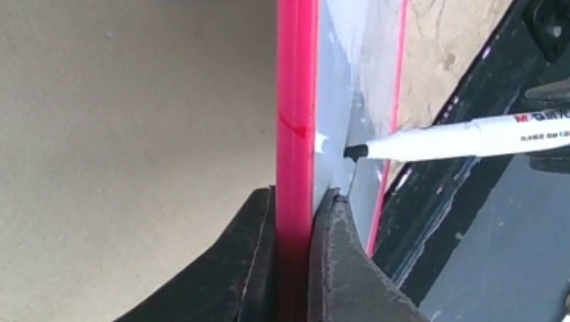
[request] Which is further off, the point at <515, 244> or the point at <469, 43>?
[reply] the point at <515, 244>
[request] Estimate how far from the lens the point at <334, 290> is.
[reply] about 0.092 meters
[request] From where the camera stands, is the point at <314, 269> or the point at <561, 144> closer?
[reply] the point at <314, 269>
